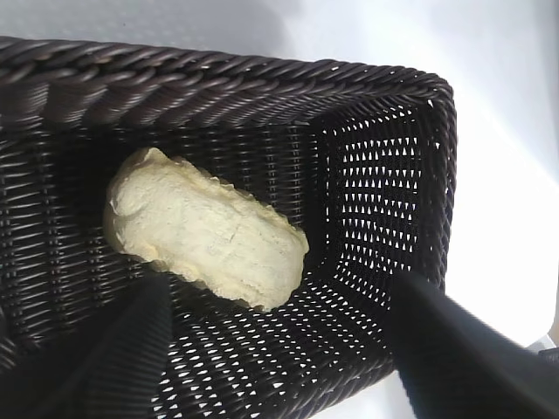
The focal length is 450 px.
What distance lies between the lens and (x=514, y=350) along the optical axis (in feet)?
0.28

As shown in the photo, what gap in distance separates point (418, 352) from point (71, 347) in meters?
0.07

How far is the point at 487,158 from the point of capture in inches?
17.25

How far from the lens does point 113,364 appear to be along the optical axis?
0.260 feet

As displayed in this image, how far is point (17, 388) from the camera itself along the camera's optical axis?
0.07 m

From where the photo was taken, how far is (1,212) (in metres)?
0.20

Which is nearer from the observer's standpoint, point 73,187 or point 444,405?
point 444,405

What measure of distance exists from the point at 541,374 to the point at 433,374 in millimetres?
25

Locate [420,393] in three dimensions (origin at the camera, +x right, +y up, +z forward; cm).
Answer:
(3.1, -4.4, 10.3)

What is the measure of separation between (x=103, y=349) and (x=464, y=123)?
15.35 inches

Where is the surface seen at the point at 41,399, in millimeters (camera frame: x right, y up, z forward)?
(-33, -27, 62)

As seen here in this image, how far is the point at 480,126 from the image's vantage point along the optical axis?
1.391 feet

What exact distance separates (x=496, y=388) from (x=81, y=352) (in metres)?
0.07

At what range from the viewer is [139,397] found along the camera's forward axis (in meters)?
0.10

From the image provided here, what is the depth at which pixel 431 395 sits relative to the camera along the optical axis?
0.10m
